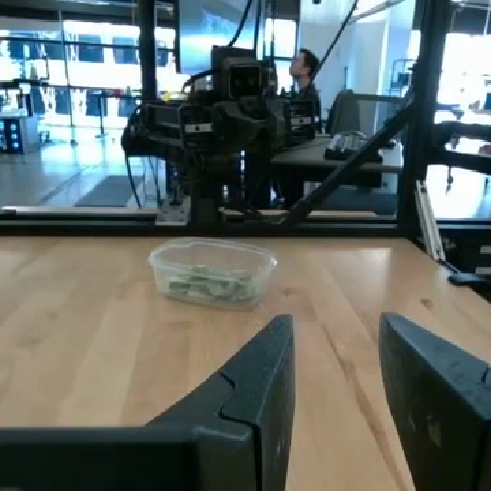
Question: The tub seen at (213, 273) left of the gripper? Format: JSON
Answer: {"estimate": true}

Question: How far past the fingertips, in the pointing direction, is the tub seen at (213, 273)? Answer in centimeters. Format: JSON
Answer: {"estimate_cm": 37}

